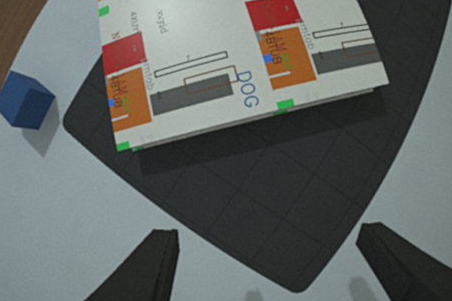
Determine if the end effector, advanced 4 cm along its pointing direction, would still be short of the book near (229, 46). yes
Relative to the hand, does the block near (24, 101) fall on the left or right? left
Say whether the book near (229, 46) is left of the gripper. yes
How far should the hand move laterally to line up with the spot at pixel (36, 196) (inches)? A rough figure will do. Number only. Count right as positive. -7
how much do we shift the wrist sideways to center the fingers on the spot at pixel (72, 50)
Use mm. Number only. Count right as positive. -140
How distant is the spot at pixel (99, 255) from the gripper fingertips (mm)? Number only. 153
